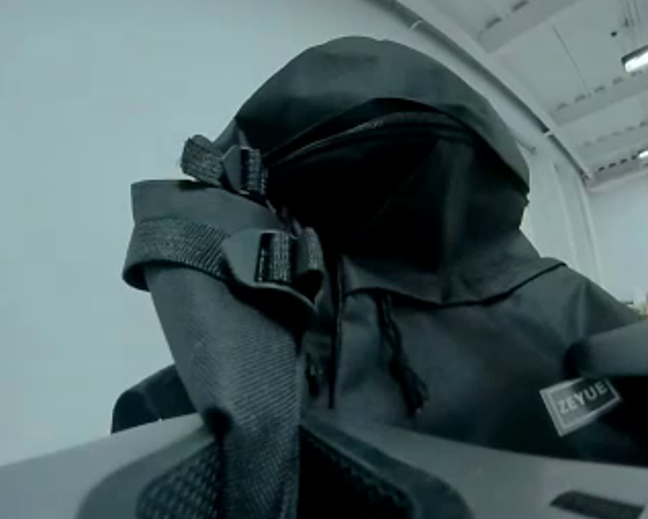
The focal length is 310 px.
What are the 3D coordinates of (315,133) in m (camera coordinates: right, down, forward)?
(-0.003, -0.063, 0.149)

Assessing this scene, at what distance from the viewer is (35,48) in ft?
1.569

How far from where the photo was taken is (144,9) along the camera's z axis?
68.4 centimetres

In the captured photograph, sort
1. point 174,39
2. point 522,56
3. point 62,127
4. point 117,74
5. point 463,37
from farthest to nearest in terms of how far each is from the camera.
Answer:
point 522,56, point 463,37, point 174,39, point 117,74, point 62,127

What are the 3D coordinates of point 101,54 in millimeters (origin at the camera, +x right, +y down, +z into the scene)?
(-566, -559, 590)

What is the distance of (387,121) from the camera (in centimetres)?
15.0

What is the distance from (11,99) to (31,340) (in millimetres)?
567

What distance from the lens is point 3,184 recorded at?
0.420 metres

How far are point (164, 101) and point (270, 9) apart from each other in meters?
0.691

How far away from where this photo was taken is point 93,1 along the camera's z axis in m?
0.585

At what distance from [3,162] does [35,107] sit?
0.161 metres

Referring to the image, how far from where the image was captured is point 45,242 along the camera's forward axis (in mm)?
467

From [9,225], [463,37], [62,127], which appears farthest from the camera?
[463,37]

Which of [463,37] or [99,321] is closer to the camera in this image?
[99,321]

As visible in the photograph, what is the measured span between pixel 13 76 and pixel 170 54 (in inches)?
17.10

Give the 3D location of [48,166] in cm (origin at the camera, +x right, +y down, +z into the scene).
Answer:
(-58.6, -20.7, 48.6)

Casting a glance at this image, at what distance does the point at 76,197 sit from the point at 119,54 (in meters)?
0.443

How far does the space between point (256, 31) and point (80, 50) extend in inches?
23.79

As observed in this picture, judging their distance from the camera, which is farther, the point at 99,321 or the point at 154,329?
the point at 154,329

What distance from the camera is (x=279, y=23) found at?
3.310 ft

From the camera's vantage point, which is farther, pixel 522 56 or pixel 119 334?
pixel 522 56

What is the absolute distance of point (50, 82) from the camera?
0.501 metres

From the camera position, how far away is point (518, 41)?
1808 millimetres
